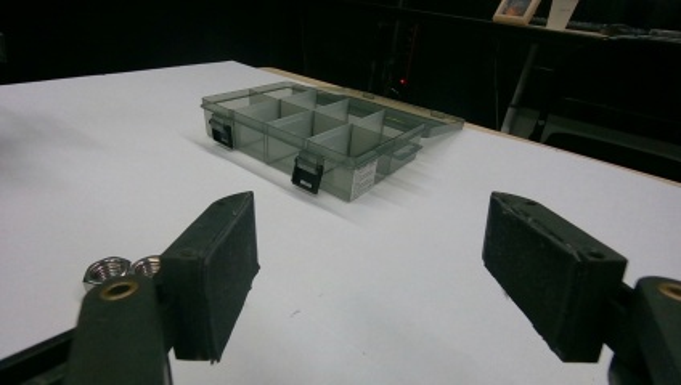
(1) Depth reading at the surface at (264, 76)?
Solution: Approximately 62.8 centimetres
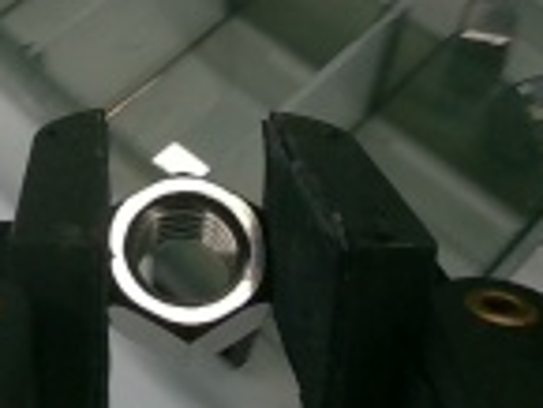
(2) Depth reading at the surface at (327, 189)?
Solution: Approximately 8.6 centimetres
